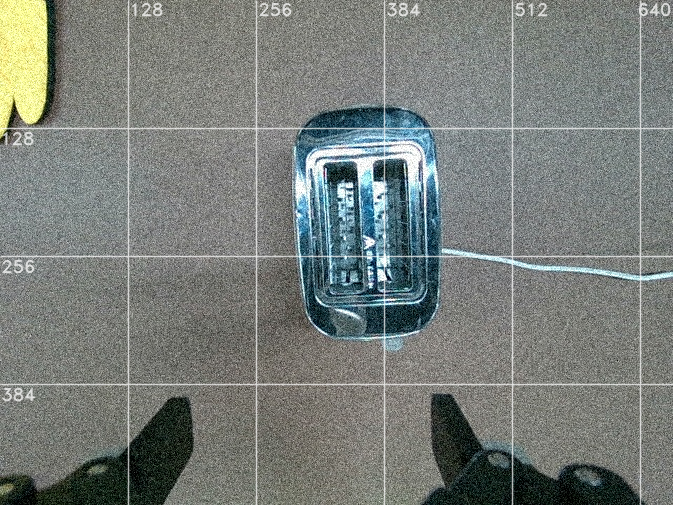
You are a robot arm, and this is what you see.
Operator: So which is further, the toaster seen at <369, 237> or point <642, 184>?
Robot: point <642, 184>
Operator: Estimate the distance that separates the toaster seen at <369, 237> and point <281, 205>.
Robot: 21.7 centimetres
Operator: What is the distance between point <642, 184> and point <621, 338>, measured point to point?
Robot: 23.3 centimetres
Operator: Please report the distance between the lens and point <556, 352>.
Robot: 62.5 centimetres
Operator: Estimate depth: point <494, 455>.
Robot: 10.4 centimetres
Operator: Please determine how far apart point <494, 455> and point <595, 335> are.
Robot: 62.9 centimetres
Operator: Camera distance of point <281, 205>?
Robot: 61.1 centimetres
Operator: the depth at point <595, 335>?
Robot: 61.9 centimetres
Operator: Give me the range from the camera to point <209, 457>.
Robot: 66.5 centimetres
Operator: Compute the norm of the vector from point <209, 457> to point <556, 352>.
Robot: 58.0 centimetres
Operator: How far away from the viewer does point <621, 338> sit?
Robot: 61.8 centimetres
